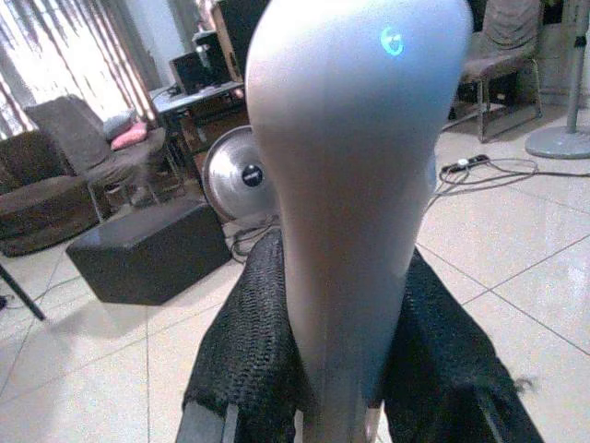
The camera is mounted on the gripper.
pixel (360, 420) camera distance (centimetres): 7.5
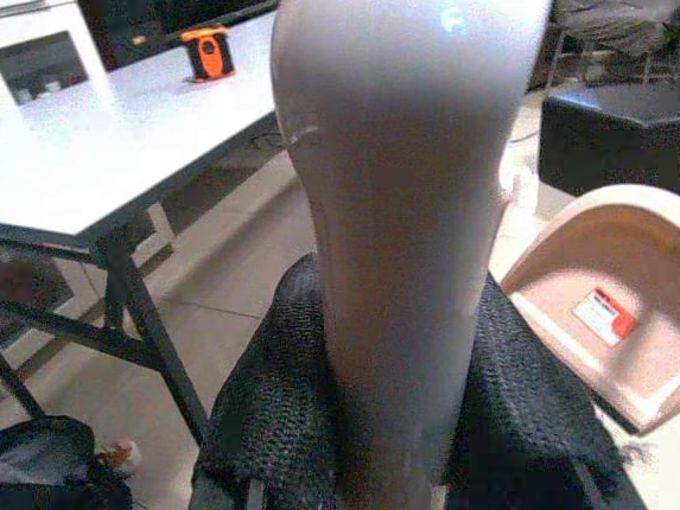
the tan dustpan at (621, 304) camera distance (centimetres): 65.5
